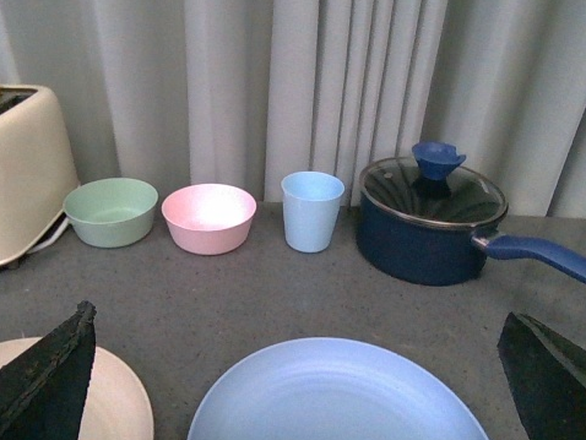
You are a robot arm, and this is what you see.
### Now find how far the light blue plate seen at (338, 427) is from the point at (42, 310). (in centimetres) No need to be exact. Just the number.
32

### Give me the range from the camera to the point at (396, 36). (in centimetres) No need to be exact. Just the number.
59

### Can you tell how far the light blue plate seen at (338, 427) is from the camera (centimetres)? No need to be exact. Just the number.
39

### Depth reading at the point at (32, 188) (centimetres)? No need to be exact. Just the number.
55

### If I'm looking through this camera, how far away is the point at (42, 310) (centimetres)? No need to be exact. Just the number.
49

